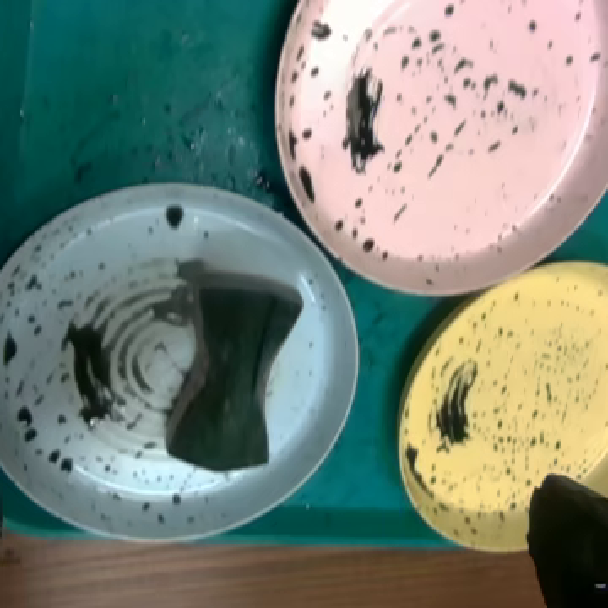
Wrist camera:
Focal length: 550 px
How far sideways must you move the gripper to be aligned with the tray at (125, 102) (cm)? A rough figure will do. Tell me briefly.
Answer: 6 centimetres to the left, roughly.
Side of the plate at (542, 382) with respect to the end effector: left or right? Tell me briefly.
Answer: For the plate at (542, 382), it's right.
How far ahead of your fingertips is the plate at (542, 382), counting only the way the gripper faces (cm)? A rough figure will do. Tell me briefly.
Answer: 21 centimetres ahead.
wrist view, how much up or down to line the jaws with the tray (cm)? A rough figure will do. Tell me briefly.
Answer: Shift 5 centimetres up to line up.
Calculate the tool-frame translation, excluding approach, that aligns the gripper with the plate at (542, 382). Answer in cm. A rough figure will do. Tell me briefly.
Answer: Move 17 centimetres to the right and 12 centimetres down.
